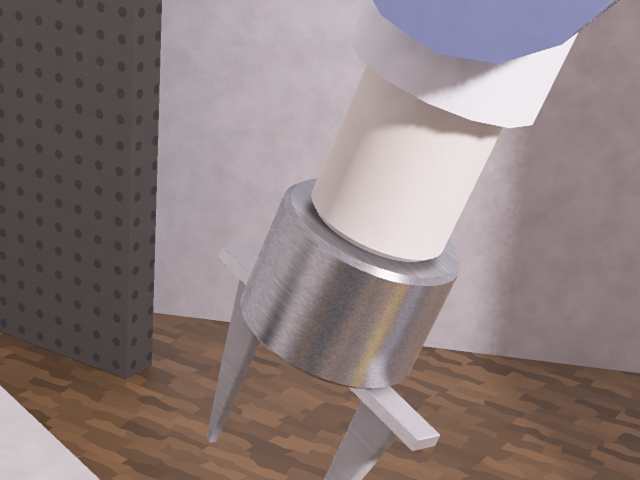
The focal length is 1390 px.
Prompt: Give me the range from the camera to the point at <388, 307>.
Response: 0.50 meters

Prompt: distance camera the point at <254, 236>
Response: 2.89 meters

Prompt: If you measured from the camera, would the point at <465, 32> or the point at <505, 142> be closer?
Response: The point at <465, 32>

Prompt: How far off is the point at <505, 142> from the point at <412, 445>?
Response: 2.28 meters

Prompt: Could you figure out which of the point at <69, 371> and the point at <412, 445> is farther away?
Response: The point at <69, 371>

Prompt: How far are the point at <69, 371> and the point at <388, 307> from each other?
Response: 2.27 meters

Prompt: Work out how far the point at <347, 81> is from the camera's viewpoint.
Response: 2.75 meters

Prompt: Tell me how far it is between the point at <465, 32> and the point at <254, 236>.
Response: 2.46 meters

